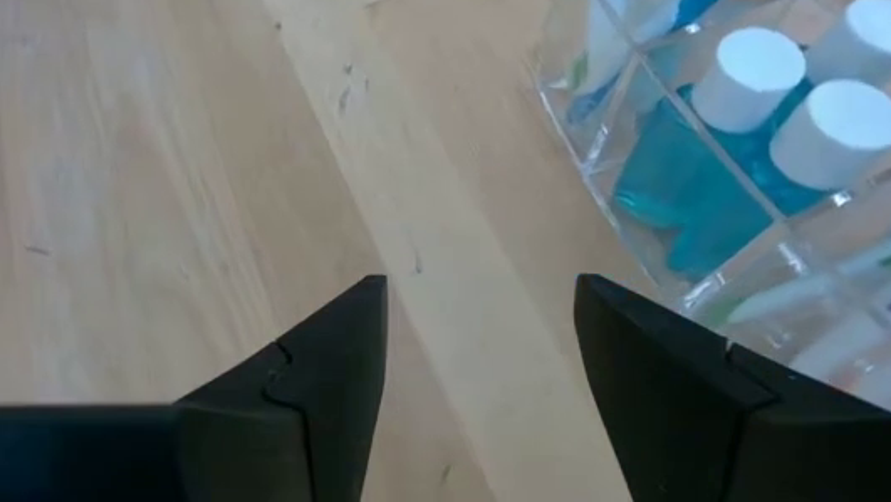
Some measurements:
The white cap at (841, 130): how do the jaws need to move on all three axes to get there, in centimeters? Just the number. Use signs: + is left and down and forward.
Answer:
(-9.2, -2.6, 3.5)
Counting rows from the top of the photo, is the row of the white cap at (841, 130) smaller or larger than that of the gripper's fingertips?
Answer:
smaller
